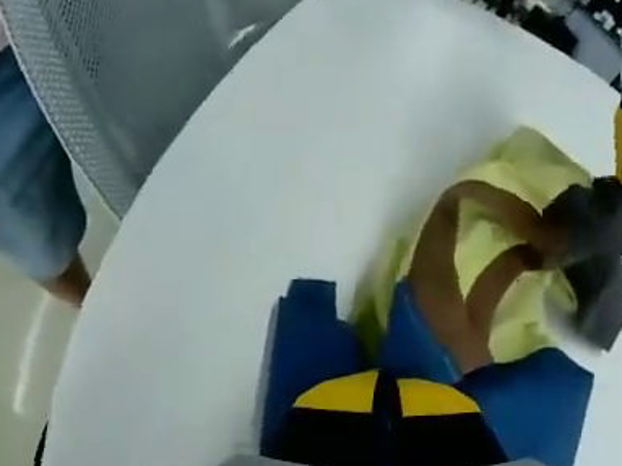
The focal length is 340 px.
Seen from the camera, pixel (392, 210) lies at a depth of 21.6 cm.
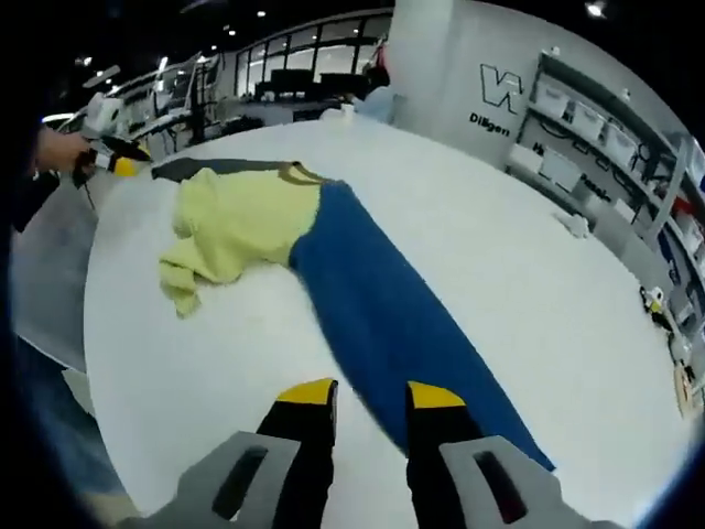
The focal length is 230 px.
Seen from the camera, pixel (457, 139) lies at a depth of 213.6 cm.
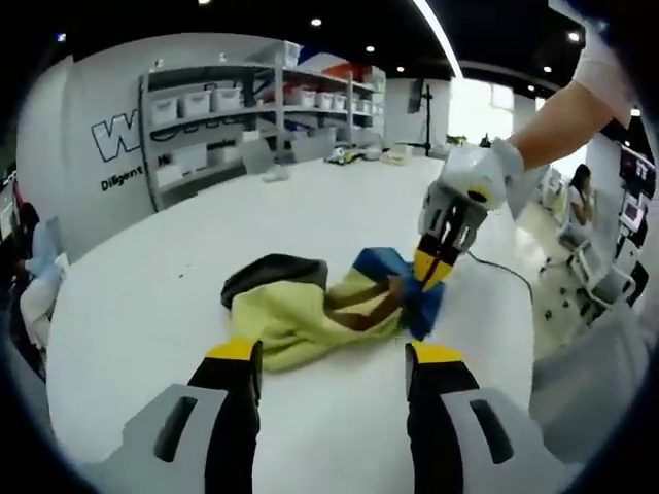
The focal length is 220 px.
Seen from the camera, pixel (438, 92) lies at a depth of 403.0 cm.
